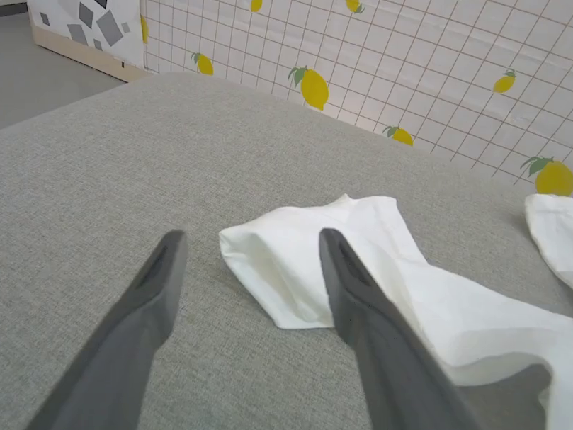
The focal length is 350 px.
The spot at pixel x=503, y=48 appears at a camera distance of 74.7 cm.
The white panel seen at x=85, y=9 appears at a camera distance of 103.4 cm.
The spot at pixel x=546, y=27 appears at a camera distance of 70.6 cm.
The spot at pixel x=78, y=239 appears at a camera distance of 19.5 cm.
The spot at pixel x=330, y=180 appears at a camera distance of 30.0 cm.
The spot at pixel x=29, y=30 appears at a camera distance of 134.1 cm.
